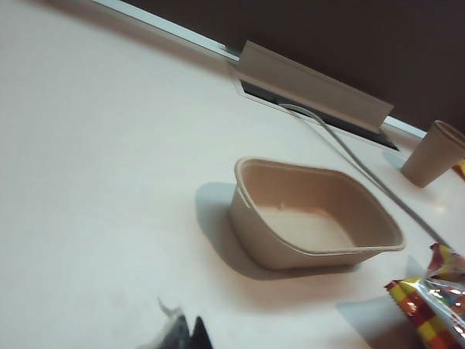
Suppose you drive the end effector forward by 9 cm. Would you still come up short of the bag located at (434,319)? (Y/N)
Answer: Y
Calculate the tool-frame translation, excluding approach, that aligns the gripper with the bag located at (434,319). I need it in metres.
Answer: 0.169 m right, then 0.139 m down
